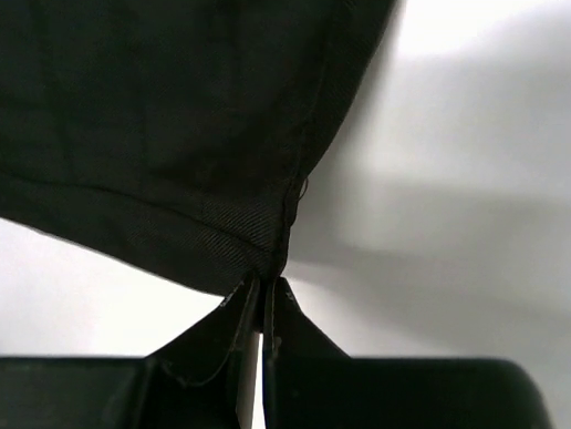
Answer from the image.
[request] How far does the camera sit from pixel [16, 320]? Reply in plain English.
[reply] From the lens, pixel [16, 320] is about 0.345 metres away.
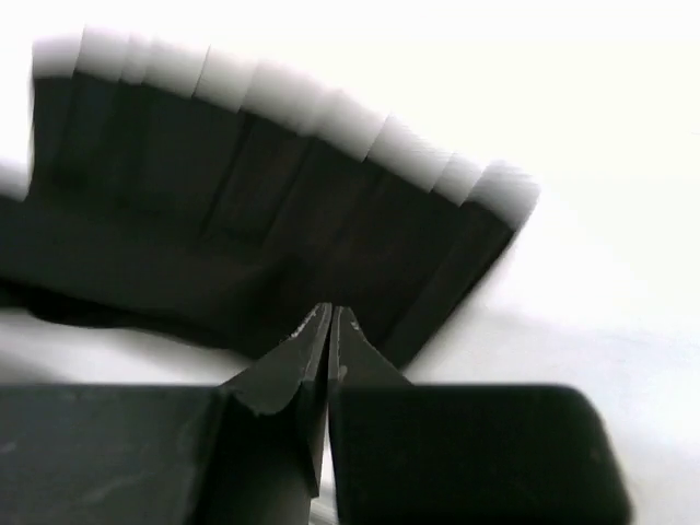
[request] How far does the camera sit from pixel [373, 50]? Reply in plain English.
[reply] From the lens, pixel [373, 50] is about 0.315 metres away.
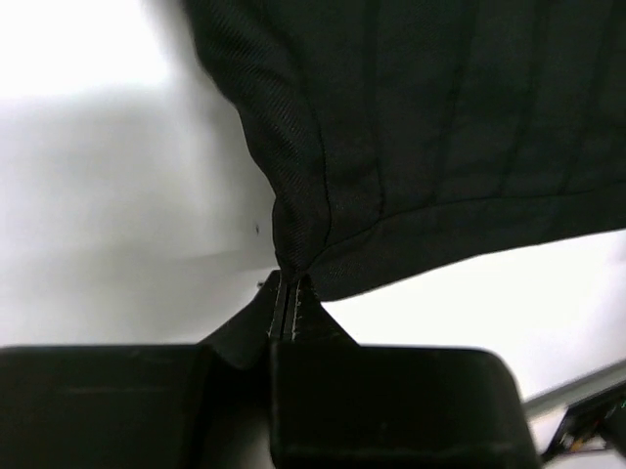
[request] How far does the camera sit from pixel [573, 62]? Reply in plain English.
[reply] From the lens, pixel [573, 62] is about 0.195 metres away.
